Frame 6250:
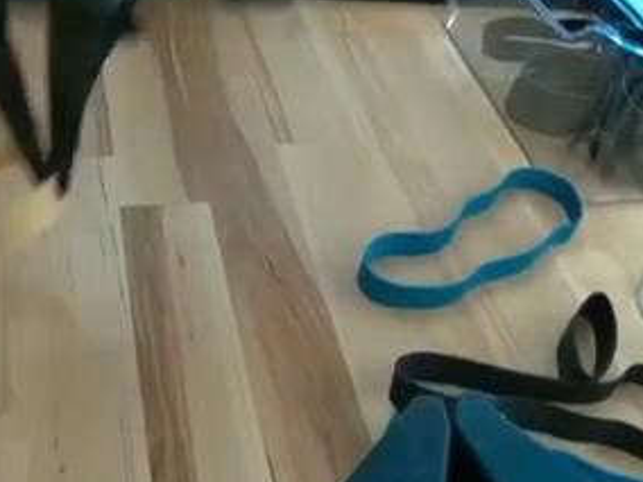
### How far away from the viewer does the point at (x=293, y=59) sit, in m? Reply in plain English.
The point at (x=293, y=59) is at a depth of 0.497m.

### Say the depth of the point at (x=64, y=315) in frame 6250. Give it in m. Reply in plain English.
The point at (x=64, y=315) in frame 6250 appears at a camera distance of 0.321m.

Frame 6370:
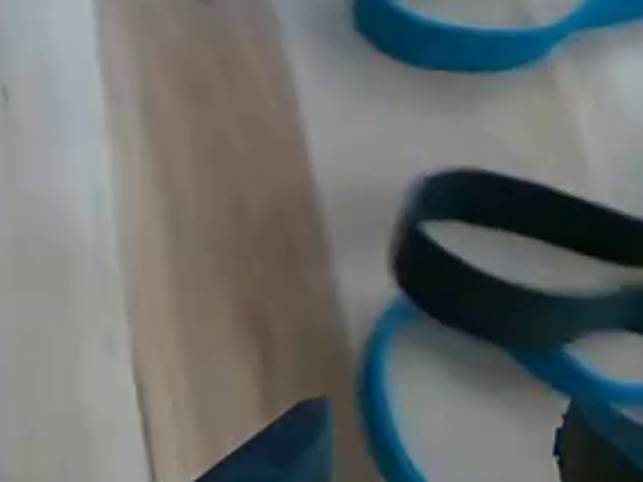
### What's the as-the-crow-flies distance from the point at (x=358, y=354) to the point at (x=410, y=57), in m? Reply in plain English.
The point at (x=358, y=354) and the point at (x=410, y=57) sit about 0.079m from each other.

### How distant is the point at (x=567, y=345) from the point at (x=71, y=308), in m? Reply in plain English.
The distance of the point at (x=71, y=308) from the point at (x=567, y=345) is about 0.106m.

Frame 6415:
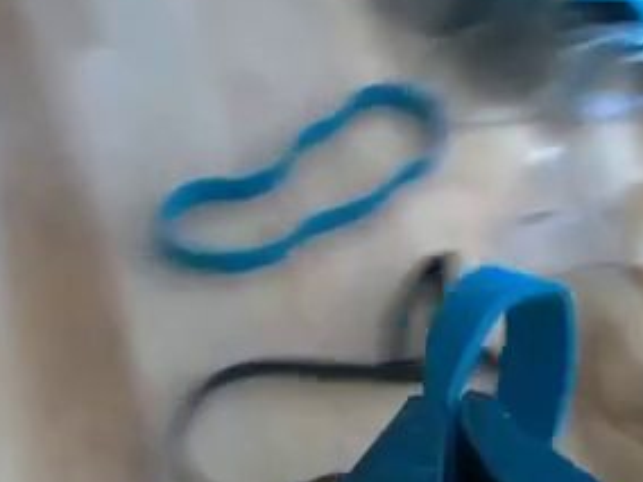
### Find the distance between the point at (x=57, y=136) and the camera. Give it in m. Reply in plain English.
From the viewpoint of this photo, the point at (x=57, y=136) is 0.334m away.

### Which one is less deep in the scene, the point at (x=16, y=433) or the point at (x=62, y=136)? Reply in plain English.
Of the point at (x=16, y=433) and the point at (x=62, y=136), nearest the camera position is the point at (x=16, y=433).

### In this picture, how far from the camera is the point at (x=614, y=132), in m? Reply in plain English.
In camera coordinates, the point at (x=614, y=132) has a depth of 0.406m.

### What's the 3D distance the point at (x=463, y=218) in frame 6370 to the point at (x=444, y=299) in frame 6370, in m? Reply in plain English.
In the real scene, the point at (x=463, y=218) in frame 6370 and the point at (x=444, y=299) in frame 6370 are separated by 0.027m, point to point.

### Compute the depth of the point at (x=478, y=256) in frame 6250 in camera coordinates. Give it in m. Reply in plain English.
Judging by eye, the point at (x=478, y=256) in frame 6250 is 0.387m from the camera.

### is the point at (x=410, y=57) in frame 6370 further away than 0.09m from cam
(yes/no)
yes

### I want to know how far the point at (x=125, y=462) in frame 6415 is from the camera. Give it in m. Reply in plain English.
The depth of the point at (x=125, y=462) in frame 6415 is 0.263m.

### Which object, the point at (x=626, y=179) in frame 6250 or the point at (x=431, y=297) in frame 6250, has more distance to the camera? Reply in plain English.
Between the point at (x=431, y=297) in frame 6250 and the point at (x=626, y=179) in frame 6250, the one that lies farther from the camera is the point at (x=626, y=179) in frame 6250.

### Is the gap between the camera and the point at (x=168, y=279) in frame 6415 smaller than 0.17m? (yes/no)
no

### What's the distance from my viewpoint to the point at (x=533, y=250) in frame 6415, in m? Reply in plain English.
Measured from the camera, the point at (x=533, y=250) in frame 6415 is 0.349m away.

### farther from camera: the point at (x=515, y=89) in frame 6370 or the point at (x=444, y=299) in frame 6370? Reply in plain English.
Comparing the point at (x=515, y=89) in frame 6370 with the point at (x=444, y=299) in frame 6370, the object at greater depth is the point at (x=515, y=89) in frame 6370.

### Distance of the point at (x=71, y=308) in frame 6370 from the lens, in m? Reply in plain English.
The distance from the camera to the point at (x=71, y=308) in frame 6370 comes out to 0.150m.

